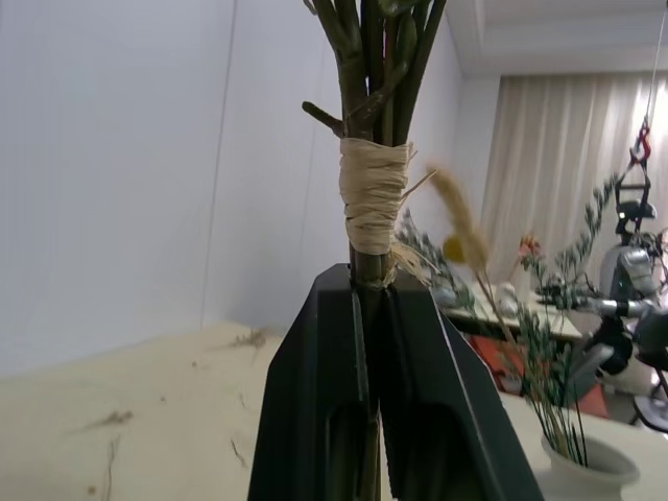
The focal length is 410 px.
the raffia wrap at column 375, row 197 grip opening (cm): 1.1
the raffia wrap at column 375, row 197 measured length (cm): 2.0
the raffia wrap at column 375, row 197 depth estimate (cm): 7.6
